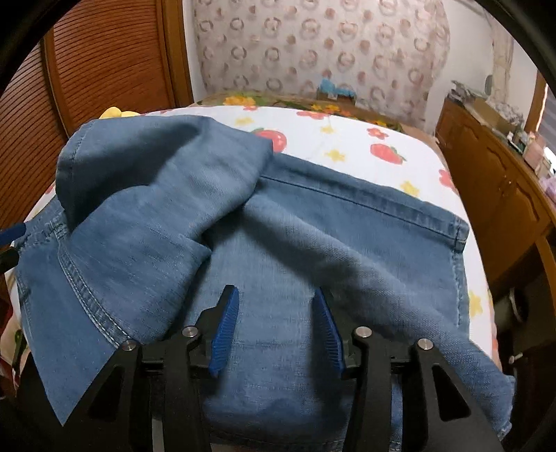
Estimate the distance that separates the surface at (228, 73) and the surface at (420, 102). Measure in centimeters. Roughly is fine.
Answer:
177 cm
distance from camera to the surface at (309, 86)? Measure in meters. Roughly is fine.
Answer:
1.58 m
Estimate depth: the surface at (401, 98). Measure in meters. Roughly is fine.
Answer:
1.37 m
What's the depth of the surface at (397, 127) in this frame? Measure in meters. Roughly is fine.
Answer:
1.03 m
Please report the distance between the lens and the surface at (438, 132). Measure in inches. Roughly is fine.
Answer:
55 in
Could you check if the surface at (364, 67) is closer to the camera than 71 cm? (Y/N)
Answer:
N
